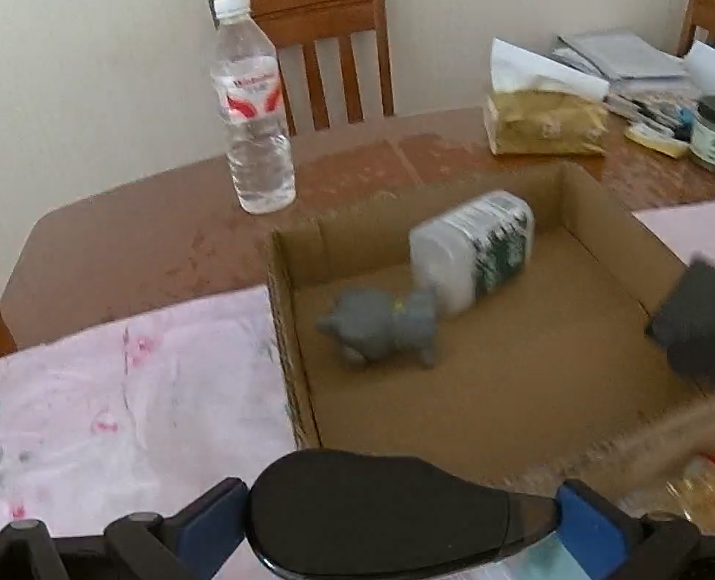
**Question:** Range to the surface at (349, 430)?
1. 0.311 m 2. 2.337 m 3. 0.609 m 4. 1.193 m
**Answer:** 1

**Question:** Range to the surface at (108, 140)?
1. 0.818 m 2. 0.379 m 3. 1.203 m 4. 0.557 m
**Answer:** 3

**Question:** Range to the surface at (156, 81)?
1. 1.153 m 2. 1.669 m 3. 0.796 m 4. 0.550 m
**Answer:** 1

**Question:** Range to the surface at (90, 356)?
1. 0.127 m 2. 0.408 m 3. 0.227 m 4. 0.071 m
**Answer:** 2

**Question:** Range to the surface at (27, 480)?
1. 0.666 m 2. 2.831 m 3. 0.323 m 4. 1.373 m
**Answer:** 3

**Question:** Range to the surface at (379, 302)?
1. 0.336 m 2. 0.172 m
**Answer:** 1

